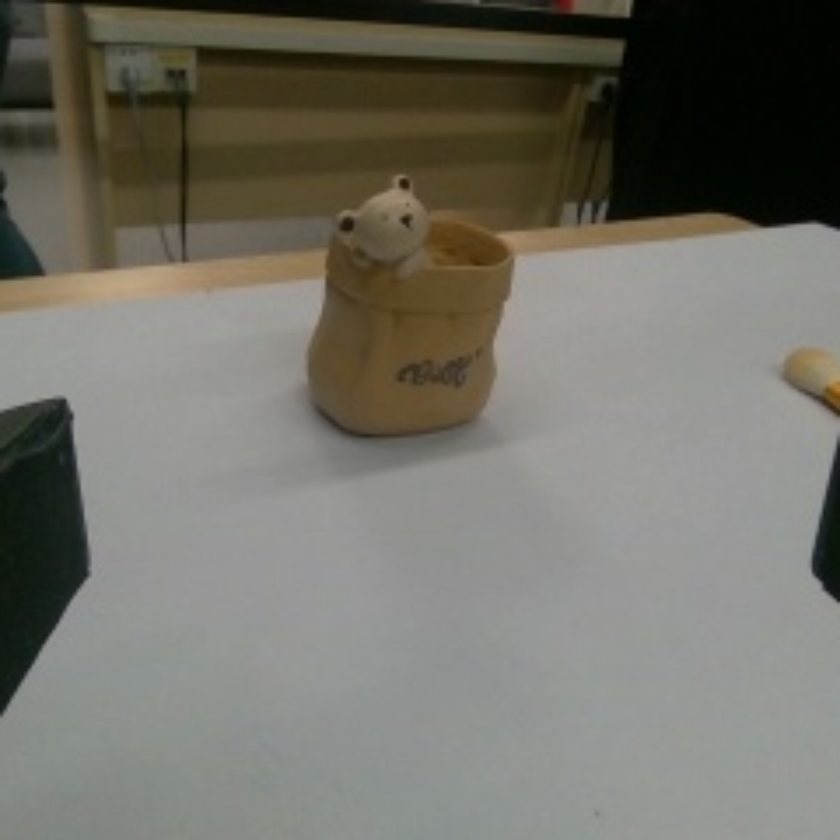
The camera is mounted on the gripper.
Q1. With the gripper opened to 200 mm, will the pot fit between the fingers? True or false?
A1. true

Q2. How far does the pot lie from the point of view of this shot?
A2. ~301 mm

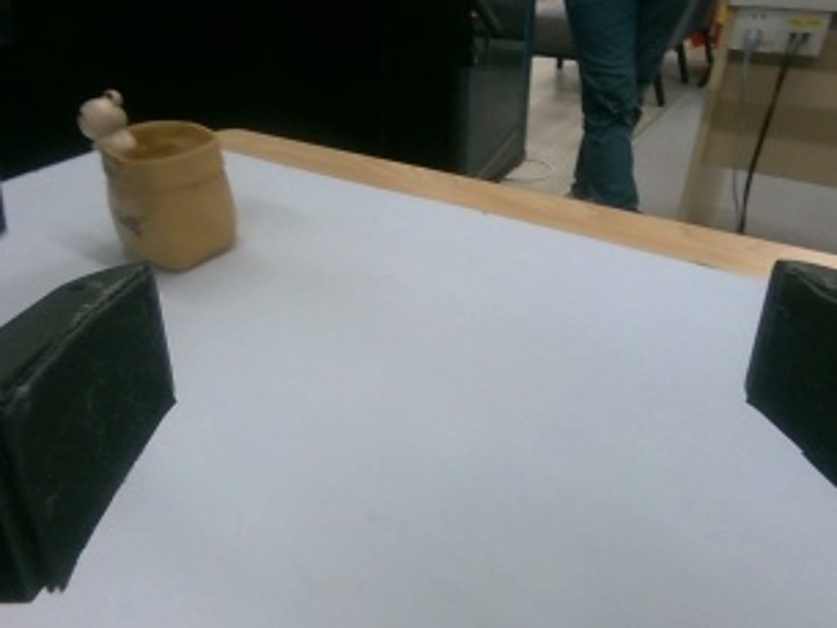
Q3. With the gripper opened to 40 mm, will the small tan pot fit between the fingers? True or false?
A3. false

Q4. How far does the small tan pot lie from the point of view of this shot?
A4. ~363 mm

